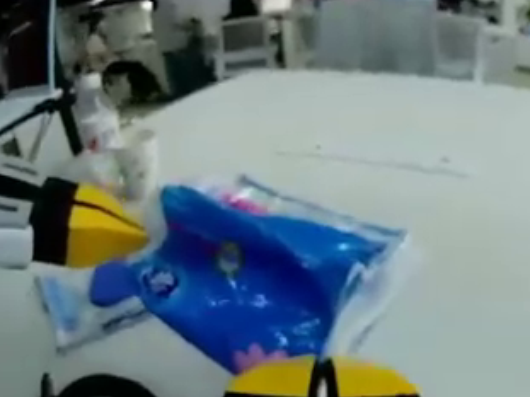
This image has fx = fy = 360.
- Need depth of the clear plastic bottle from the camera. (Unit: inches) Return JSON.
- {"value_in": 17.7}
